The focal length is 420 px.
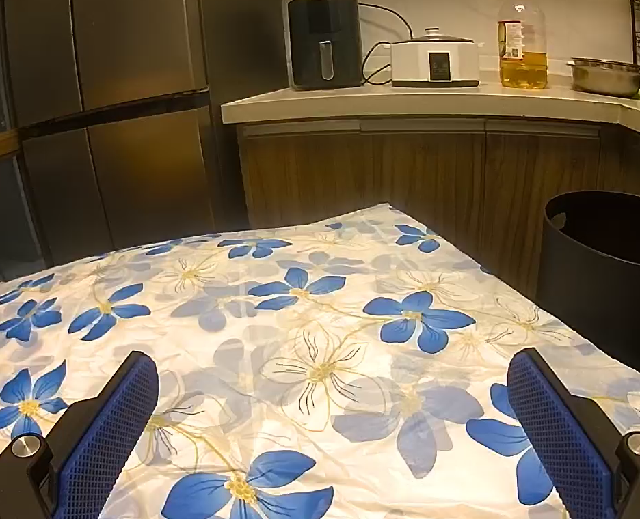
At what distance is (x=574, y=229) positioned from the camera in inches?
18.89

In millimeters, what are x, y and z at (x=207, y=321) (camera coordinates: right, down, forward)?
(-110, 61, 401)

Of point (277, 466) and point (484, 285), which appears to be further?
point (484, 285)

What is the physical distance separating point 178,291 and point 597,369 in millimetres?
428

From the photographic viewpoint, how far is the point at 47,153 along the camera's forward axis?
1.057 metres

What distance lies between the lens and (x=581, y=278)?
34.1 centimetres

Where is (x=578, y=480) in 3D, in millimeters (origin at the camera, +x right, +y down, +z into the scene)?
(53, 47, 67)

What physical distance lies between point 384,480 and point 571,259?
0.264m

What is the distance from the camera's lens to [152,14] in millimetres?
803

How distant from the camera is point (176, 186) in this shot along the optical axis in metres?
0.998

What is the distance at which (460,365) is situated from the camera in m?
0.317

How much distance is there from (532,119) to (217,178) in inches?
30.45

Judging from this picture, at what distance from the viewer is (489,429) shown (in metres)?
0.259

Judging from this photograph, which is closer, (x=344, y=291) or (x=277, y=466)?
(x=277, y=466)

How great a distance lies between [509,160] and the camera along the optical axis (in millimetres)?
908

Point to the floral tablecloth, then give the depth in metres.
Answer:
(266, 340), 0.369 metres

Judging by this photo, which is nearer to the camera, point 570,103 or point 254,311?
point 254,311

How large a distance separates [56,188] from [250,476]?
1202mm
